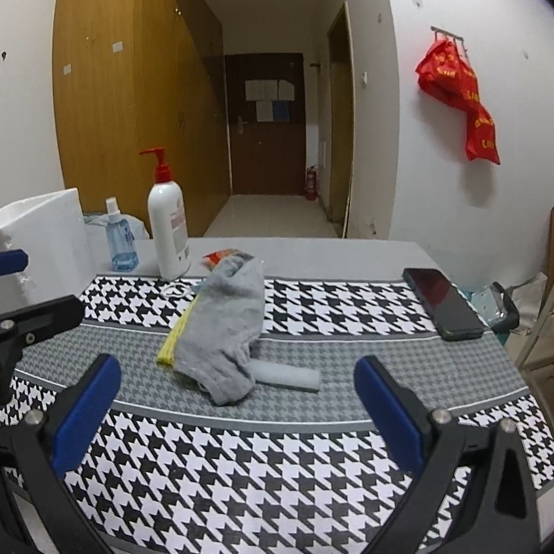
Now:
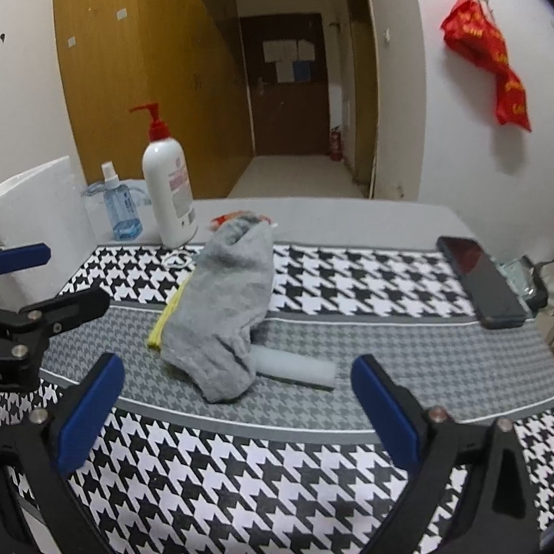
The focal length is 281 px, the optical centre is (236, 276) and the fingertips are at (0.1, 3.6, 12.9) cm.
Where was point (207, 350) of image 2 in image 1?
[214, 362]
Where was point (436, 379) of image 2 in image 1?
[403, 381]
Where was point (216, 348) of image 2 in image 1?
[222, 360]
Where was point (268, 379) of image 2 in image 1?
[264, 386]
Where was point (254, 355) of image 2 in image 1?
[252, 366]
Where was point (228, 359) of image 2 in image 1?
[232, 368]
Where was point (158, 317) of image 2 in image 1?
[164, 338]
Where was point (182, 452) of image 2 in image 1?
[197, 446]
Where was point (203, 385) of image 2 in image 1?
[212, 390]
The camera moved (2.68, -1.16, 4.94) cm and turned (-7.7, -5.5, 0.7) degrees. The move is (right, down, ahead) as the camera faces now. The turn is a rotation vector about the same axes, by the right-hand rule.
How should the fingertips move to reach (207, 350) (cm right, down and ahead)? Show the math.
Same point in image 1: (214, 362)
Lens distortion: small
Without the rotation = (214, 362) rotated by (7.7, 5.5, -0.7) degrees = (242, 322)
Parallax in x = 242 - 207 = 35 px
Pixels from centre = 242 - 236 = 6 px
Depth = (focal length * move right - pixels from centre * move ahead) / parallax = (281 * 2.68 - 6 * 4.94) / 35 = (753.08 - 29.64) / 35 = 723.44 / 35 = 20.7 cm
Right of the camera ~ -2.3 cm
Down from the camera ~ 5.6 cm
From the fingertips = (right, down, depth) - fingertips = (-2.3, 5.6, 20.7) - (0.1, 3.6, 12.9) = (-2.4, 2.0, 7.8) cm
Between the fingers? no
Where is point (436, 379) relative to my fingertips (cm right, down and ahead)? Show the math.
Same point in image 1: (403, 381)
Lens distortion: too large to triangulate
Depth ~ 17.4 cm
Right of the camera ~ 16.3 cm
Down from the camera ~ 8.4 cm
From the fingertips = (right, down, depth) - fingertips = (16.3, 8.4, 17.4) - (0.1, 3.6, 12.9) = (16.2, 4.8, 4.5) cm
Between the fingers? no
